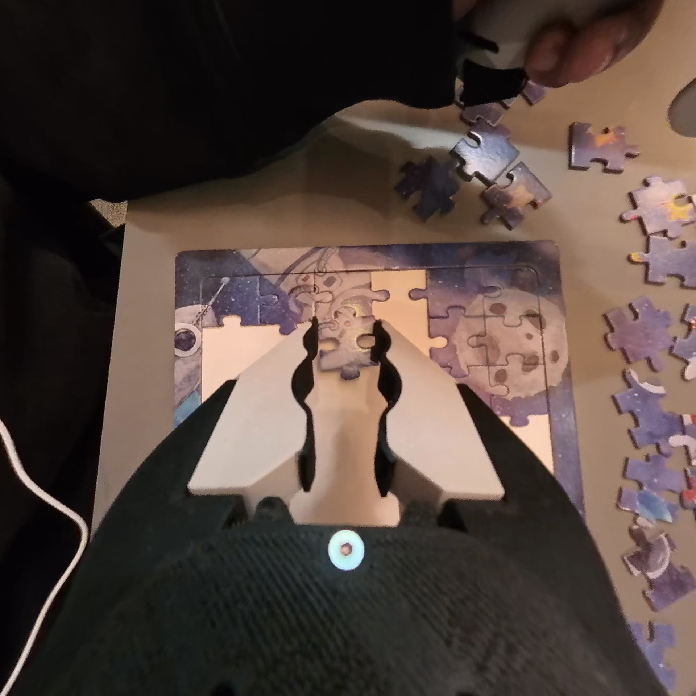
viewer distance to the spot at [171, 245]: 16.7 cm.
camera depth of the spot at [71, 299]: 17.8 cm.
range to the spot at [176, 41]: 10.8 cm.
